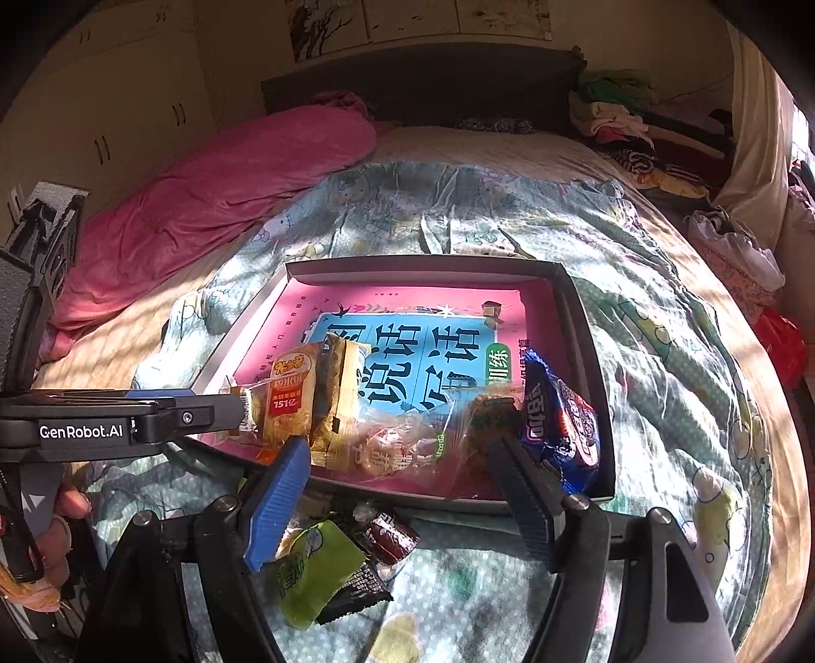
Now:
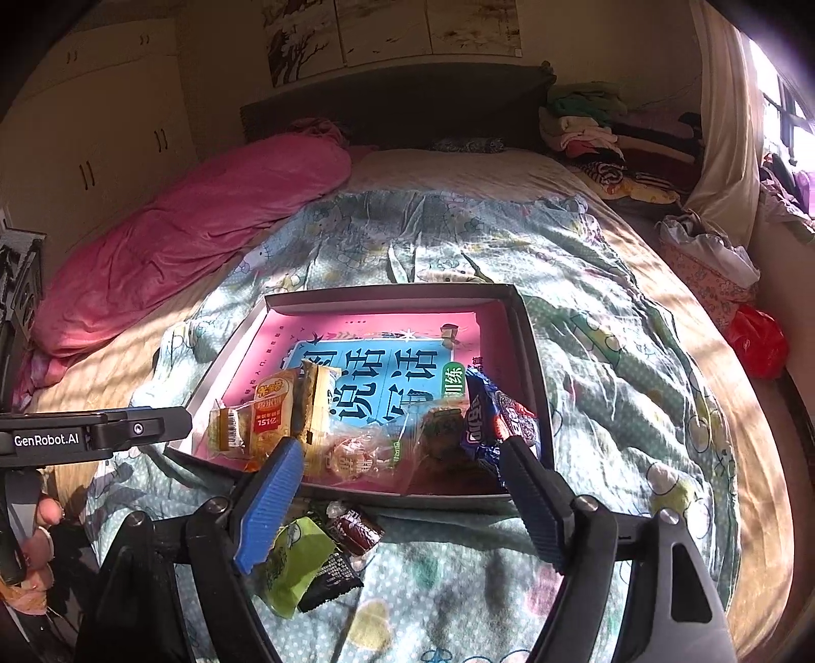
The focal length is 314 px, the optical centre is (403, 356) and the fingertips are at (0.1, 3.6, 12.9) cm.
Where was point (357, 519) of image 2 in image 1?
[389, 524]
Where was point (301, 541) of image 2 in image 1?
[322, 550]
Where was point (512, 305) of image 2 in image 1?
[559, 285]
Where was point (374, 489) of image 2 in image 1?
[411, 490]
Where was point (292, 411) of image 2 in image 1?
[315, 392]
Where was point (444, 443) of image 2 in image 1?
[493, 437]
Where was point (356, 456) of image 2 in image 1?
[393, 450]
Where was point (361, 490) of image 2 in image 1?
[397, 492]
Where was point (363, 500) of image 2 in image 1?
[396, 501]
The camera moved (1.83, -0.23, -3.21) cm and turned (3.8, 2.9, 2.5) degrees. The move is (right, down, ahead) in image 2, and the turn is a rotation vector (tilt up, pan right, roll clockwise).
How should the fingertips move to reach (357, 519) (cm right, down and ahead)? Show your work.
In image 1: (389, 524)
Lens distortion: large, but it has little effect on this depth
With the camera's turn undone = (389, 524) rotated by (-3.8, -2.9, -2.5) degrees = (380, 553)
Parallax in y = 553 - 519 = 34 px
Pixels from centre = 553 - 356 = 197 px
Depth = (focal length * move down - pixels from centre * move ahead) / parallax = (314 * (-0.23) - 197 * (-3.21)) / 34 = (-72.22 - (-632.37)) / 34 = 560.15 / 34 = 16.5 cm
Right of the camera ≈ -2.7 cm
Down from the camera ≈ 9.6 cm
From the fingertips = (right, down, depth) - fingertips = (-2.7, 9.6, 16.5) - (0.1, 3.6, 12.9) = (-2.8, 6.0, 3.6) cm
If I closed now, would that point be between the fingertips? no
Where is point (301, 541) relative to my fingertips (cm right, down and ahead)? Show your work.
In image 1: (322, 550)
Lens distortion: large, but it has little effect on this depth
With the camera's turn undone = (322, 550) rotated by (-3.8, -2.9, -2.5) degrees = (310, 587)
Parallax in y = 587 - 541 = 46 px
Pixels from centre = 587 - 356 = 231 px
Depth = (focal length * move down - pixels from centre * move ahead) / parallax = (314 * (-0.23) - 231 * (-3.21)) / 46 = (-72.22 - (-741.51)) / 46 = 669.29 / 46 = 14.5 cm
Right of the camera ≈ -5.7 cm
Down from the camera ≈ 10.2 cm
From the fingertips = (right, down, depth) - fingertips = (-5.7, 10.2, 14.5) - (0.1, 3.6, 12.9) = (-5.8, 6.6, 1.6) cm
If I closed now, would that point be between the fingertips? no
